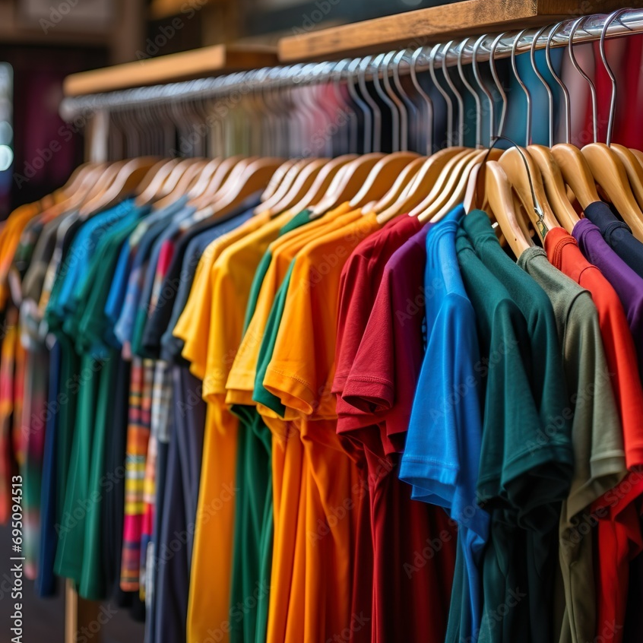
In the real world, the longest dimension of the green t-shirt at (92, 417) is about 2 feet.
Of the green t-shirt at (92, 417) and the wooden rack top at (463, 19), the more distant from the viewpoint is the green t-shirt.
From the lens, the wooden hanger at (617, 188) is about 6 feet away.
